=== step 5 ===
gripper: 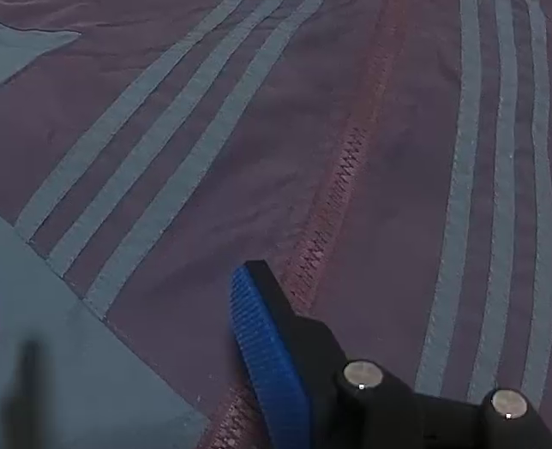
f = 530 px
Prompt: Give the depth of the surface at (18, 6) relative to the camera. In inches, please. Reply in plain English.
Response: That's 8.8 inches.

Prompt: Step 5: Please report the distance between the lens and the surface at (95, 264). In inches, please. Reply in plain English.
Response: The surface at (95, 264) sits about 6.5 inches away.

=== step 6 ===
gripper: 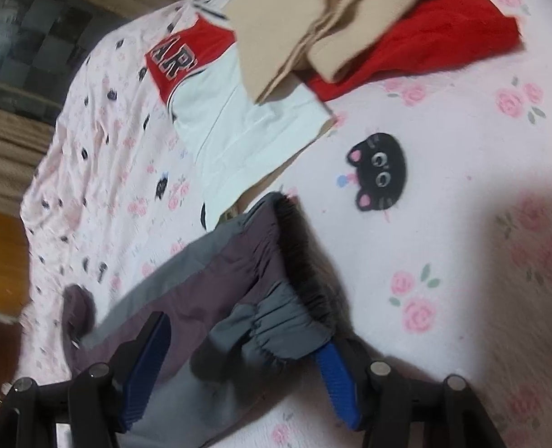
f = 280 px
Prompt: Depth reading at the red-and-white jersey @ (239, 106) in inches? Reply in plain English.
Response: Its depth is about 6.5 inches.

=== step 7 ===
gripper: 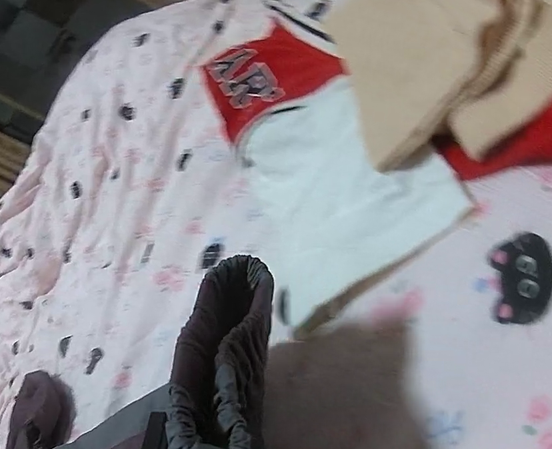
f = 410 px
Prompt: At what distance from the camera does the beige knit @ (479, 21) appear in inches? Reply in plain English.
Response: Its depth is about 5.4 inches.

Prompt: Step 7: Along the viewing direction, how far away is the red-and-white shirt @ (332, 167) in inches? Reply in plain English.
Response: Maybe 8.3 inches.

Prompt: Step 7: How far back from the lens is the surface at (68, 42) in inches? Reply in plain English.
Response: 66.5 inches from the camera.

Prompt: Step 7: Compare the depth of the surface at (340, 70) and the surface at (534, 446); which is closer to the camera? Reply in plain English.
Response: The surface at (534, 446) is closer.

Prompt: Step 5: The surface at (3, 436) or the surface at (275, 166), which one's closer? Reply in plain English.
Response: It looks like the surface at (3, 436) is nearer.

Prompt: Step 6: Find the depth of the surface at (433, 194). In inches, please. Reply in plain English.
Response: It's roughly 3.4 inches from the lens.

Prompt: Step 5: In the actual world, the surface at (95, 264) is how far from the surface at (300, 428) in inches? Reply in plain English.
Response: That's roughly 4.1 inches.

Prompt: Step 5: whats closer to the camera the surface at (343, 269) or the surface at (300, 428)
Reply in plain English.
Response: It's the surface at (300, 428).

